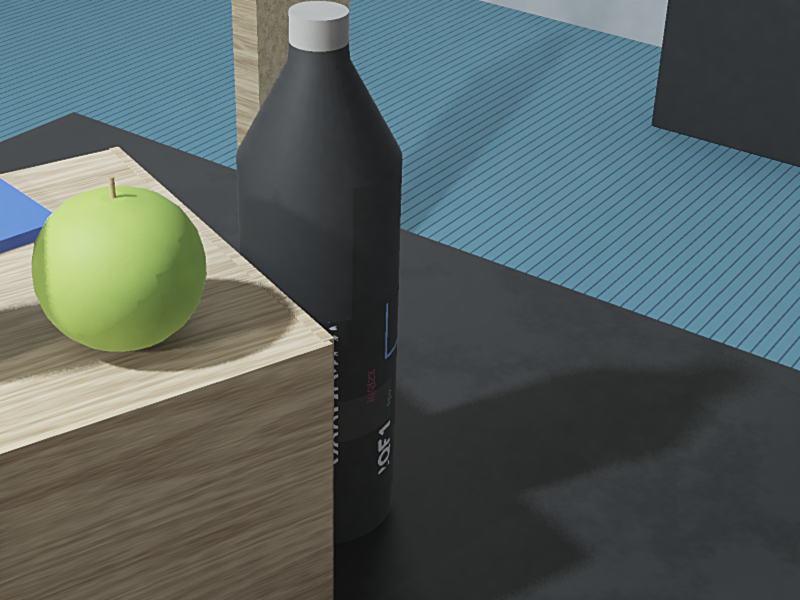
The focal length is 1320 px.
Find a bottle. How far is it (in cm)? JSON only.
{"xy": [332, 241], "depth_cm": 67.7}
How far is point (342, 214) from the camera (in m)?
0.67
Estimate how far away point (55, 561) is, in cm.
59.5
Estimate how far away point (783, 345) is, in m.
2.54
